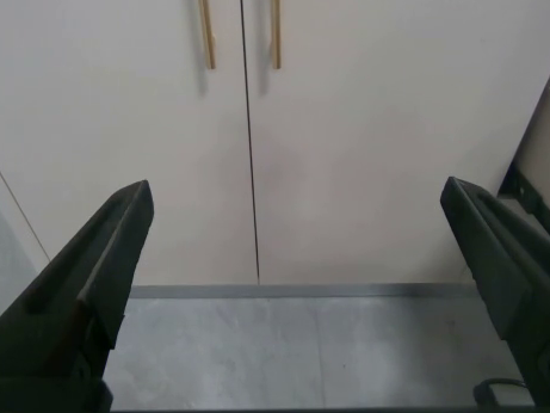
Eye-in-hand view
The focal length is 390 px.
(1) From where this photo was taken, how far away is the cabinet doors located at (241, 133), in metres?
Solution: 0.573
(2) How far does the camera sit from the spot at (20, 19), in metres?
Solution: 0.466
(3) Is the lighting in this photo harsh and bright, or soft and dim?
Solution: Soft and dim
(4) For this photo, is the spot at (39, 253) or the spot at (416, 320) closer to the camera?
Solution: spot at (39, 253)
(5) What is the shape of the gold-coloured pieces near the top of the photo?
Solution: Long, thin bars
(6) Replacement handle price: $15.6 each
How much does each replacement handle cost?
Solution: $15.6
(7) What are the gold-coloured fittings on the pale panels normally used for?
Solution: Pulling the doors open
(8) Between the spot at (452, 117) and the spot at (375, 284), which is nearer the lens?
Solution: spot at (452, 117)
